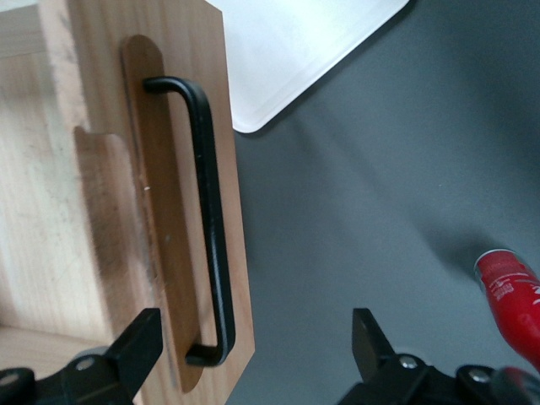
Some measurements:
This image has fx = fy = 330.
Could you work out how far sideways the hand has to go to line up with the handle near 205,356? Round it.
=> left by 3 centimetres
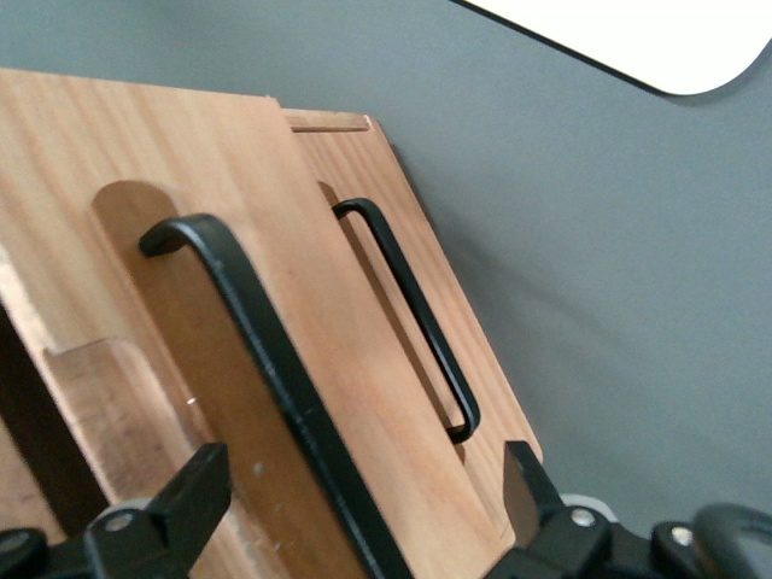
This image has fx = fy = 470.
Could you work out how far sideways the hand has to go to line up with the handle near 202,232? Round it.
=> left by 5 centimetres
